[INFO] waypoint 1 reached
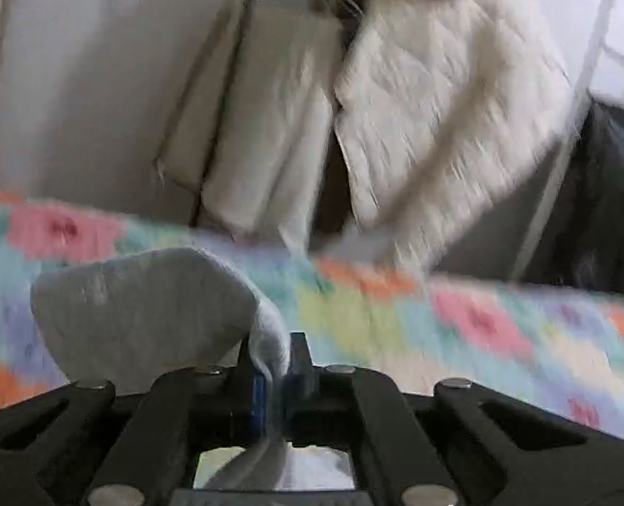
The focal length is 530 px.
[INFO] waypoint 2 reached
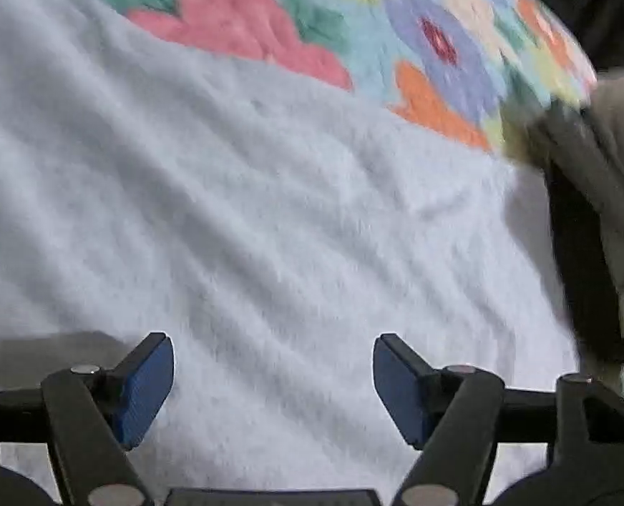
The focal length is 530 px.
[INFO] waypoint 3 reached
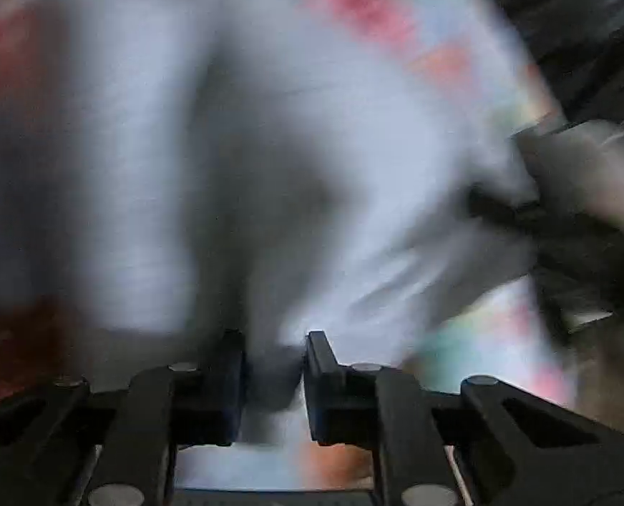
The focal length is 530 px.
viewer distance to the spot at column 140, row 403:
83 mm.
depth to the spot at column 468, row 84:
536 mm.
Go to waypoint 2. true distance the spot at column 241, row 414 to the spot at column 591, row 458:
153 mm.
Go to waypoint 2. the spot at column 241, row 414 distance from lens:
200 mm.
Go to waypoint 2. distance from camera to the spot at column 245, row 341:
212 mm.
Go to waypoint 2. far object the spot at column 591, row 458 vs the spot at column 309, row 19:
The spot at column 309, row 19.
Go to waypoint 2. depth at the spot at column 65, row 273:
174 mm.
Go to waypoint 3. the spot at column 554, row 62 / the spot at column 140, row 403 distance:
1432 mm.
